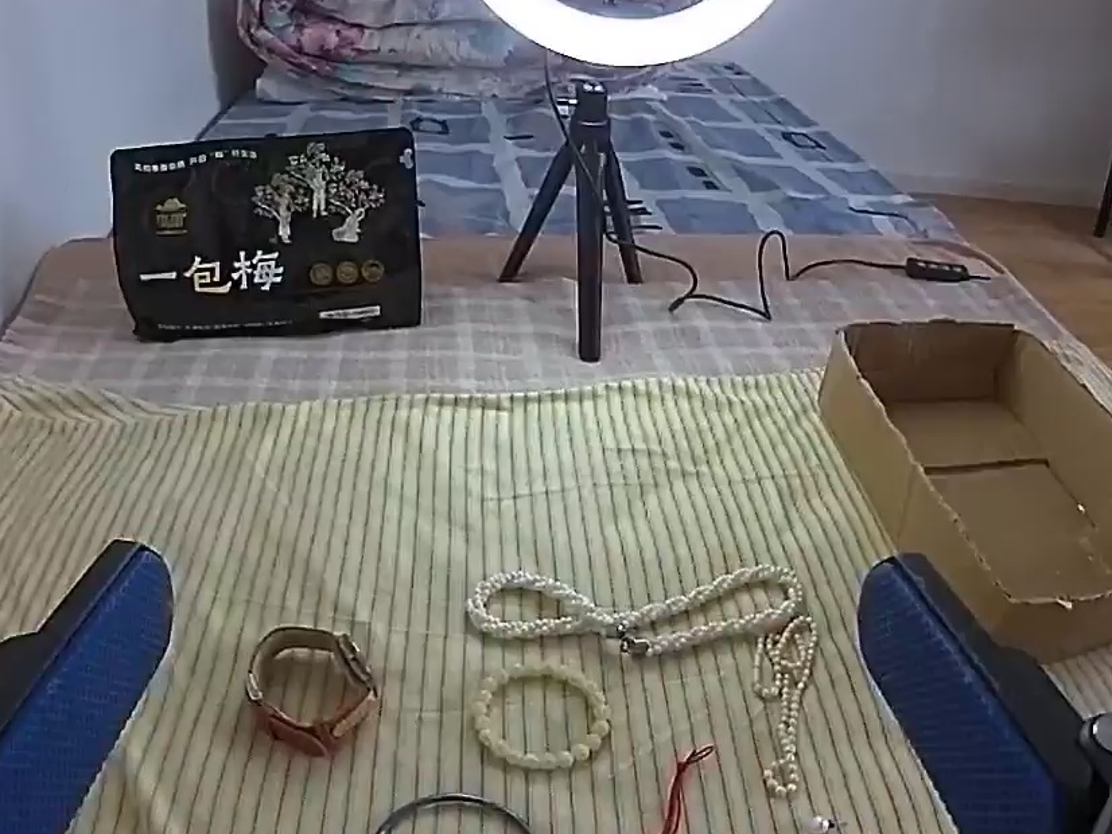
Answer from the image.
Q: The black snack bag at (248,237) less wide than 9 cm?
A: no
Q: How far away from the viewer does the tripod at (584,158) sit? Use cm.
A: 61.3
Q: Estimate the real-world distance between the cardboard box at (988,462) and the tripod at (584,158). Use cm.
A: 36.5
